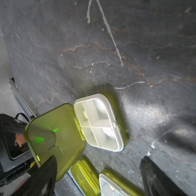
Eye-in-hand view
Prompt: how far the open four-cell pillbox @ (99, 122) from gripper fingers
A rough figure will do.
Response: That's about 4cm.

